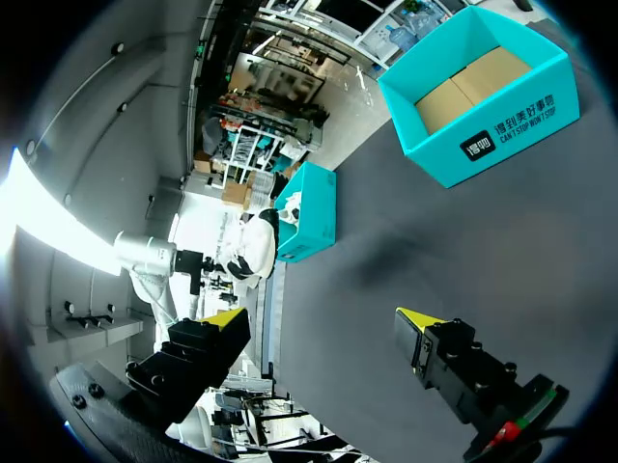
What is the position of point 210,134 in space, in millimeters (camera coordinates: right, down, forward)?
(-1863, -1712, 2676)

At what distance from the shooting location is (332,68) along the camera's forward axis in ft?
12.730

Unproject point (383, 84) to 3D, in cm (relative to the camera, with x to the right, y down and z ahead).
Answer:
(15.0, -37.4, 37.4)

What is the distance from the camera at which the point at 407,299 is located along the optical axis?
15.10 inches

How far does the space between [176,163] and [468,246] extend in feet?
17.666

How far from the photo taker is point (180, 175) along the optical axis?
4136mm

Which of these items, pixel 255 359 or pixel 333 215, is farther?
pixel 255 359

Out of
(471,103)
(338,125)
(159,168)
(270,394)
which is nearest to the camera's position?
(471,103)

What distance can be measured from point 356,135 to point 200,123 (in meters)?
3.682

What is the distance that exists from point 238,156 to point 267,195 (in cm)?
141.2

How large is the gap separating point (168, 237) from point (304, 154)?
3.778 metres

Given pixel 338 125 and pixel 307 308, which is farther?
pixel 338 125

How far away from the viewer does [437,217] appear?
14.05 inches

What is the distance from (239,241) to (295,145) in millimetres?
3329

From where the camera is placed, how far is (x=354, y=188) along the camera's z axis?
0.647 m

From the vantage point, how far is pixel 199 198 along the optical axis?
14.839ft

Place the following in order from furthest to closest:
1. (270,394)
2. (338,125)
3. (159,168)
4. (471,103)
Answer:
(159,168) → (338,125) → (270,394) → (471,103)

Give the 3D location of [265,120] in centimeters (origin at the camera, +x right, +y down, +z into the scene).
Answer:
(-93.7, -192.5, 282.8)

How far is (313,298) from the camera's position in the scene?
0.734m

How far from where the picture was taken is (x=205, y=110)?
239.4 cm

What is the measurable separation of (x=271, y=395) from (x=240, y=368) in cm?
151.9

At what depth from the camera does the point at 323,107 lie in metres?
3.658

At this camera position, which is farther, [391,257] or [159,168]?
[159,168]
